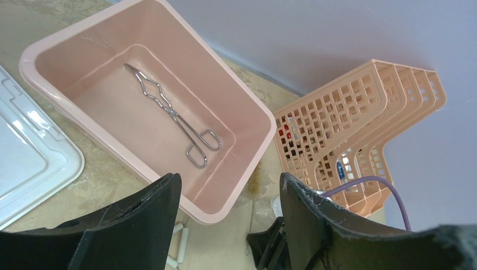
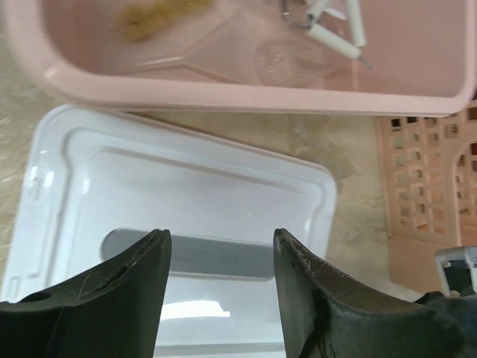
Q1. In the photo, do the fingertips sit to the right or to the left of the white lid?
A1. Right

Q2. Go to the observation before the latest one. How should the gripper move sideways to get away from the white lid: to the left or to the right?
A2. Right

